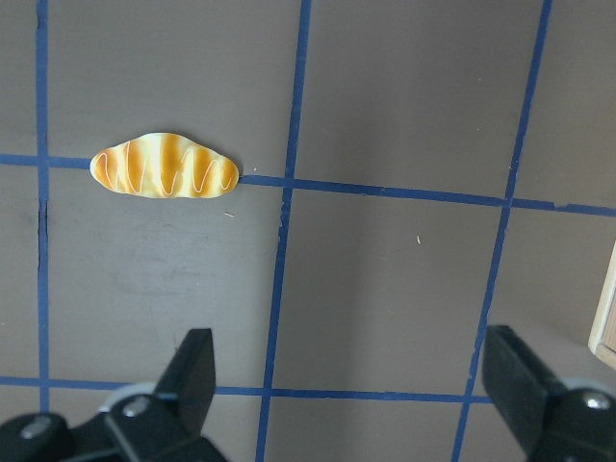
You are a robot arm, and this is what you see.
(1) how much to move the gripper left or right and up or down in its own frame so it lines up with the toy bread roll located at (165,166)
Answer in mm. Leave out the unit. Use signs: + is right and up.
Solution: -155, 42
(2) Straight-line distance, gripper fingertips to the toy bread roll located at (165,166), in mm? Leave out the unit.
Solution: 309
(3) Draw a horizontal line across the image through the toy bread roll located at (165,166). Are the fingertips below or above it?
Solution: below
